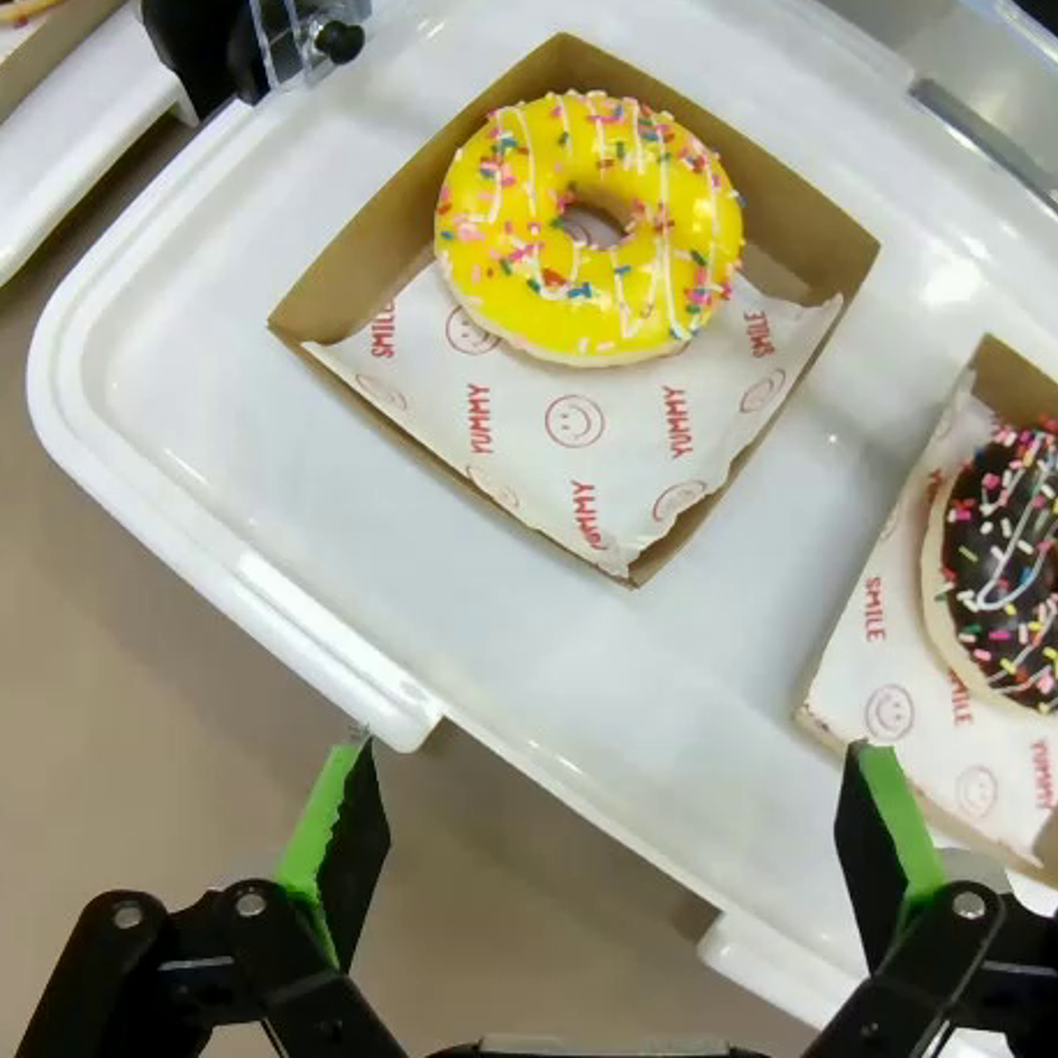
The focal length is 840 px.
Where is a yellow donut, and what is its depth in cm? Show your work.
Pixel: (571, 301)
Endpoints: (439, 197), (737, 261)
Size in the image = √((737 − 439)² + (261 − 197)²) = 305 px
Physical size ≈ 9.2 cm
Distance from the camera = focal length × physical size ÷ size in the image = 840 × 9.2 ÷ 305 = 25.3 cm
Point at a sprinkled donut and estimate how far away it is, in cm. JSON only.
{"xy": [1042, 574], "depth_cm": 22.4}
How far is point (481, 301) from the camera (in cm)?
23.3
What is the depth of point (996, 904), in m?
0.088
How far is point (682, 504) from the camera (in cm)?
23.4
